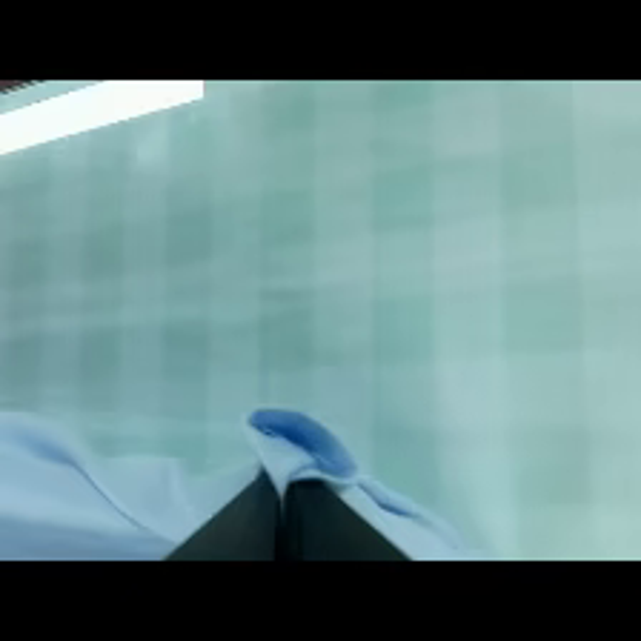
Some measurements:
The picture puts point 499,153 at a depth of 40 cm.
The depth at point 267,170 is 46 cm.
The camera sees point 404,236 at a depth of 41 cm.
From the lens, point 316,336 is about 43 cm away.
